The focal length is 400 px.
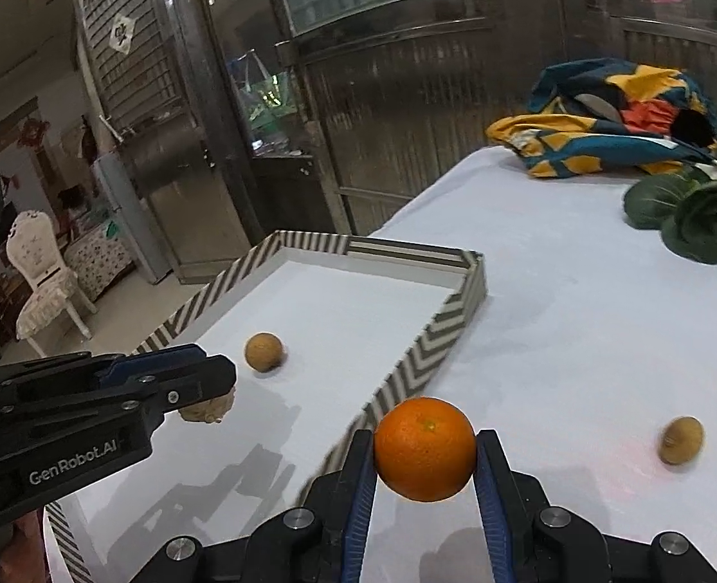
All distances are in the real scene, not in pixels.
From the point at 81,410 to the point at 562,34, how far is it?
72.1 centimetres

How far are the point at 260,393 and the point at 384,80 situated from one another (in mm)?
817

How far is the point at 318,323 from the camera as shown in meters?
0.312

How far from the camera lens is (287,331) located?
315 millimetres

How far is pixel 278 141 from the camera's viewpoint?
1.793m

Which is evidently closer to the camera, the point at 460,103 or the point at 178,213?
the point at 460,103

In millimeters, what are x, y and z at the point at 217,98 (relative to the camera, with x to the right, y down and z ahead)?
(-693, -926, 1656)

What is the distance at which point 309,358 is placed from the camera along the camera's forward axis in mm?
282

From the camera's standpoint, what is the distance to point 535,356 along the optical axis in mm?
226

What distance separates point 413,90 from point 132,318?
2.327 m

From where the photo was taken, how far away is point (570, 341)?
227mm

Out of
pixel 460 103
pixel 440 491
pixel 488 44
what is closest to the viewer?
pixel 440 491

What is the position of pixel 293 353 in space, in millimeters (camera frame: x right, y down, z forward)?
(-49, 45, 292)

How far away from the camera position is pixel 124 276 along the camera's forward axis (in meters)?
3.093

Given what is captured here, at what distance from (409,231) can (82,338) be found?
2.977m

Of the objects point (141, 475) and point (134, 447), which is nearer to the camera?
point (134, 447)

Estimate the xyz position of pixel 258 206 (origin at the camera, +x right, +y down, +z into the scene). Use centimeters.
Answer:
(-52.5, -44.3, 198.8)

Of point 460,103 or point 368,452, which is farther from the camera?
point 460,103

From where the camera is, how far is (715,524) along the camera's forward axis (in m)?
0.103

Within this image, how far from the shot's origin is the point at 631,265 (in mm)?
268

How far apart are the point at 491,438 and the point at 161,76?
206.9 cm

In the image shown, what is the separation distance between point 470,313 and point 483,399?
0.070 metres

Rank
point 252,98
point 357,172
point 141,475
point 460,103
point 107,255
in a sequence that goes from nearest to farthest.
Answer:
1. point 141,475
2. point 460,103
3. point 357,172
4. point 252,98
5. point 107,255
